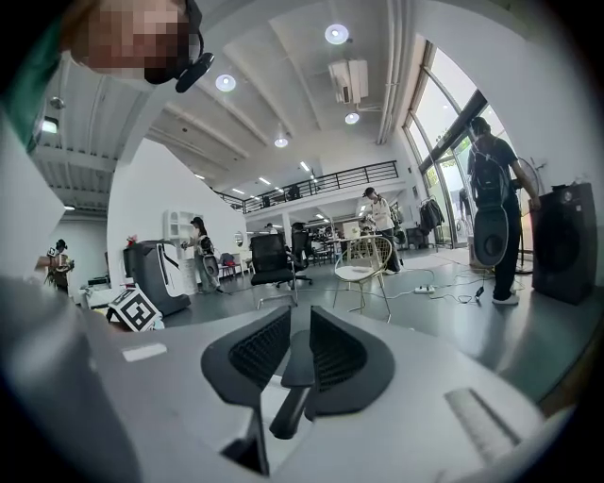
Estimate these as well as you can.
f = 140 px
Input: For my depth test, please say which of the point at [366, 155] and the point at [225, 284] is the farther object.
a. the point at [225, 284]
b. the point at [366, 155]
Output: b.
Input: Please compare the point at [210, 280] and the point at [254, 140] and say which is nearer to the camera.
a. the point at [210, 280]
b. the point at [254, 140]
Output: a.
Input: If I'm looking through this camera, how far away is the point at [370, 145]?
a. 4.95 m
b. 2.43 m
Output: a.
